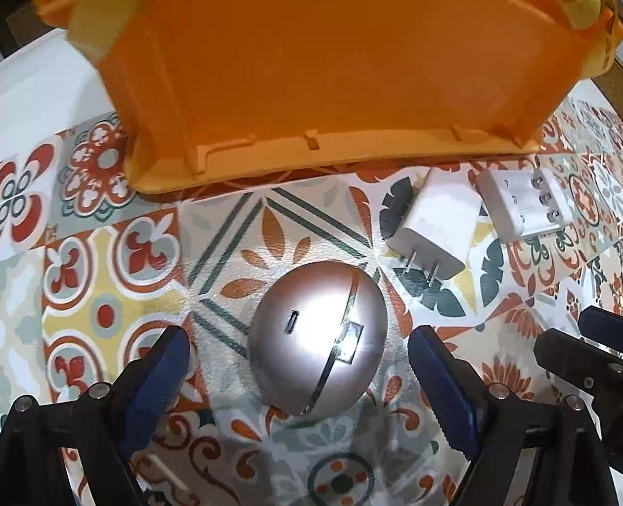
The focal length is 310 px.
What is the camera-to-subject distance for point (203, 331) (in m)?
0.126

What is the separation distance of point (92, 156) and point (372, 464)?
0.237 metres

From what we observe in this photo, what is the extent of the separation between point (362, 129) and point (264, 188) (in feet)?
0.204

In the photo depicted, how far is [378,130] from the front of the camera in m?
0.157

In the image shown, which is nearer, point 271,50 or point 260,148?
point 271,50

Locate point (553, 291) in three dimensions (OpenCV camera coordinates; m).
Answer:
(0.160, 0.026, 0.153)

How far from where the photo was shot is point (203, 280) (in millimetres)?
135

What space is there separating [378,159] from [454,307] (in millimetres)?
87

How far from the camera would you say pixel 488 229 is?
0.534ft

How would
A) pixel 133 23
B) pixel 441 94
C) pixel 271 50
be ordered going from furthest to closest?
pixel 441 94
pixel 271 50
pixel 133 23

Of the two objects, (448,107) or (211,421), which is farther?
(448,107)

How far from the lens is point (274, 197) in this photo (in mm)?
154

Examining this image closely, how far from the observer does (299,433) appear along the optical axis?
114 millimetres

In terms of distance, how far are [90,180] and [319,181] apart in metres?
0.141

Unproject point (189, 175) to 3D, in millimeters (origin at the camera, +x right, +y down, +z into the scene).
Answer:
(-59, -38, 136)

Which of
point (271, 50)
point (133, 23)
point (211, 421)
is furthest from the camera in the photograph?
point (211, 421)

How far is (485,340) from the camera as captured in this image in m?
0.138

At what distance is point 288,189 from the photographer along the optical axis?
0.516 feet

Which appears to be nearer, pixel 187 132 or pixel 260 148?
pixel 187 132

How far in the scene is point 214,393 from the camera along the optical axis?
0.117m

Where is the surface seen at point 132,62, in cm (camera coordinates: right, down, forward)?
(-6.1, -6.5, 7.6)

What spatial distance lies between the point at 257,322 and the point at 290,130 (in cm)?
9.4

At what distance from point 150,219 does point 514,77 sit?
21.5 centimetres
